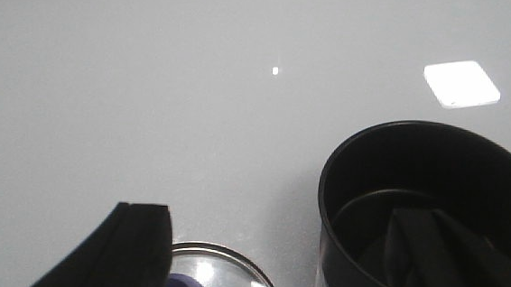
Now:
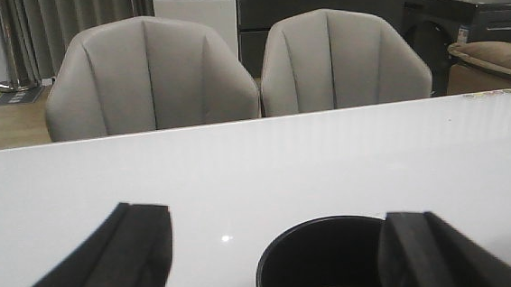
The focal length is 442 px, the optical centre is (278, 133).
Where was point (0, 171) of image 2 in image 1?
[49, 14]
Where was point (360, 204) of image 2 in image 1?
[435, 87]
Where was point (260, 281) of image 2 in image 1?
[322, 194]
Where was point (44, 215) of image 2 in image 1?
[97, 70]
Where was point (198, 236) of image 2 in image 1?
[254, 111]
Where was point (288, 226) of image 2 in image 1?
[351, 108]
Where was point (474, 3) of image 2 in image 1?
out of view
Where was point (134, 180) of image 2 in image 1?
[186, 37]
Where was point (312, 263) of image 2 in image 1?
[377, 165]
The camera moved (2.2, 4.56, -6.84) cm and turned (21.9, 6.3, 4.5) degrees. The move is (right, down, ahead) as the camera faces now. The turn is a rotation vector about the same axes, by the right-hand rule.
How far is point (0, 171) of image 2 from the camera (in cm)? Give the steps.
Match in image 1: (49, 14)
Lens distortion: small
Corrected for the turn = (49, 14) rotated by (-21.9, -6.3, -4.5) degrees = (-14, 205)
Disparity in y = 205 − 171 = 34 px
Pixels from centre = 205 − 133 = 72 px
Depth = (focal length × move down − pixels from centre × move ahead) / disparity = (442 × 4.56 − 72 × (-6.84)) / 34 = (2015.52 − (-492.48)) / 34 = 2508 / 34 = 73.8 cm
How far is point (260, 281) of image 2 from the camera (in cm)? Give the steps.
Match in image 1: (322, 194)
Lens distortion: small
Corrected for the turn = (322, 194) rotated by (-21.9, -6.3, -4.5) degrees = (288, 382)
Disparity in y = 382 − 281 = 101 px
Pixels from centre = 382 − 133 = 249 px
Depth = (focal length × move down − pixels from centre × move ahead) / disparity = (442 × 4.56 − 249 × (-6.84)) / 101 = (2015.52 − (-1703.16)) / 101 = 3718.68 / 101 = 36.8 cm
